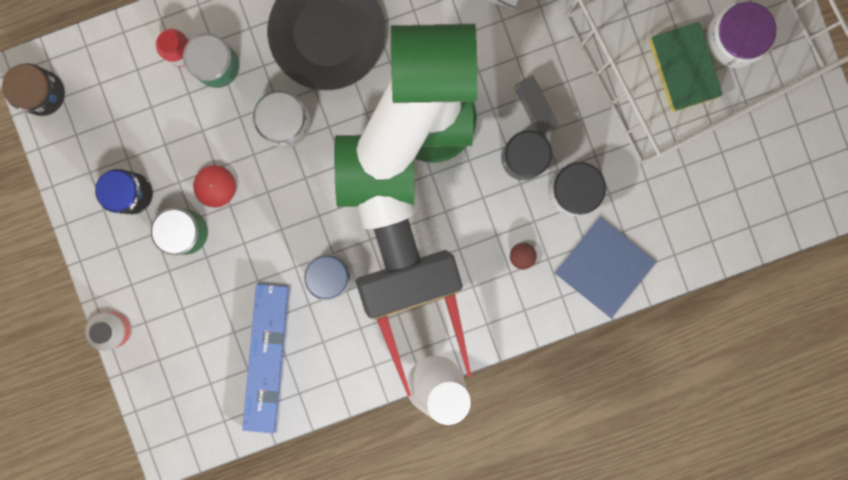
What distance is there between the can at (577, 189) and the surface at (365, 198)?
roughly 1.0 ft
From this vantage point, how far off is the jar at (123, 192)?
roughly 7.7 ft
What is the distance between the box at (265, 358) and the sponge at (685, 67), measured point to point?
roughly 2.4 ft
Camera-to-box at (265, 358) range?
roughly 8.1 ft
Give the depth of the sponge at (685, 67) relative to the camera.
roughly 8.1 ft
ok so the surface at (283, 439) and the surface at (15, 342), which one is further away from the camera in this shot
the surface at (15, 342)
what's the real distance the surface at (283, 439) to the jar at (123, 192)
roughly 1.4 ft
